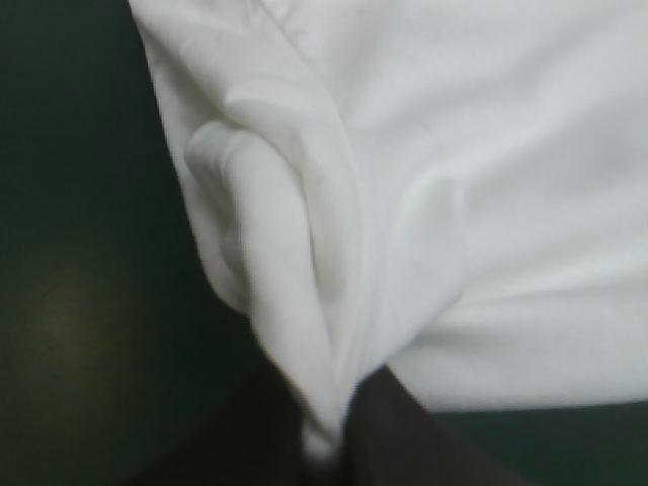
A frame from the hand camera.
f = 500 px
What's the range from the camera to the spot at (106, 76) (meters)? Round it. 0.22 m
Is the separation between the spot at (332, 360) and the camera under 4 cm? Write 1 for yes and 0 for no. 0
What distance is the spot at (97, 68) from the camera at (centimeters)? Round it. 22 cm
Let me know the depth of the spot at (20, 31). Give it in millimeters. 222 mm
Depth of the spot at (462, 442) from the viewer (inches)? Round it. 3 in
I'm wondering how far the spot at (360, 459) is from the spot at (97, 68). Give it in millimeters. 212 mm
